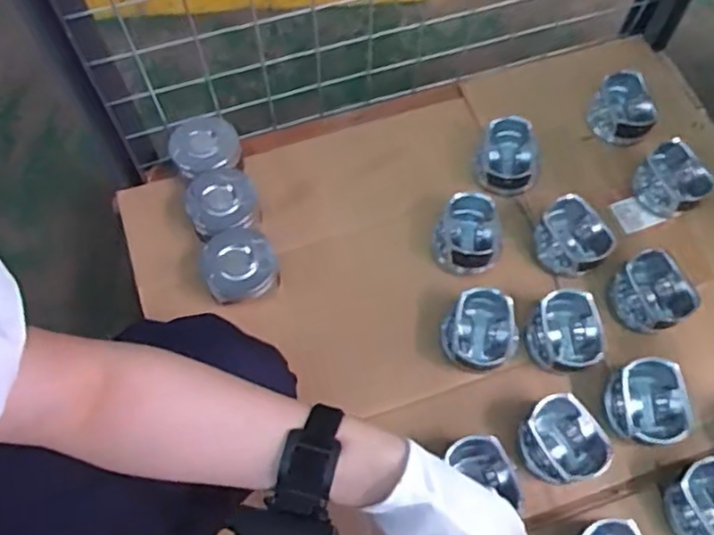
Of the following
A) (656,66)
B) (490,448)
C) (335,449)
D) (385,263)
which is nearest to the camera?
(335,449)

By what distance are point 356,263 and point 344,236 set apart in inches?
1.32

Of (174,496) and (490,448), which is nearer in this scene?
(174,496)

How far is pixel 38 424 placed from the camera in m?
0.416

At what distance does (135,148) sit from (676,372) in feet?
1.977

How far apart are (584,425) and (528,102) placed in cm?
40.9

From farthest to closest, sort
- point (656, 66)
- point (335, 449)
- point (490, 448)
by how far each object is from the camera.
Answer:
point (656, 66)
point (490, 448)
point (335, 449)

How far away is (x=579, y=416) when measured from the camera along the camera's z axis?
1.974 ft

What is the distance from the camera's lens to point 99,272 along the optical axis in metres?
0.896

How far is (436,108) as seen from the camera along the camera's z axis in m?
0.798

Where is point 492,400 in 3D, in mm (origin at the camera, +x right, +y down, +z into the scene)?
(133, 132, 653)

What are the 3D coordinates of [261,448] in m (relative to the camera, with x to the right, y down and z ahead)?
(-0.062, 0.117, 0.426)

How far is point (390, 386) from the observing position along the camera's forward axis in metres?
0.649

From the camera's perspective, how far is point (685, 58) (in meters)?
1.035

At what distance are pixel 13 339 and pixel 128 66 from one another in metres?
0.393

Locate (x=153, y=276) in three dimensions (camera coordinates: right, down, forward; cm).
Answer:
(-21.2, 1.0, 68.7)

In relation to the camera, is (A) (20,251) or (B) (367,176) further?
(A) (20,251)

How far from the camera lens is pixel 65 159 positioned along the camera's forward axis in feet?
3.199

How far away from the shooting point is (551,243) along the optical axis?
69.1 cm

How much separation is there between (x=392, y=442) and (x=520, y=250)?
0.349 meters

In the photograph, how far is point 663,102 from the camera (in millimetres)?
806

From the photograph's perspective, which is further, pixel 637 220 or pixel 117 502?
pixel 637 220

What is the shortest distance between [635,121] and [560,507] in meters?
0.438
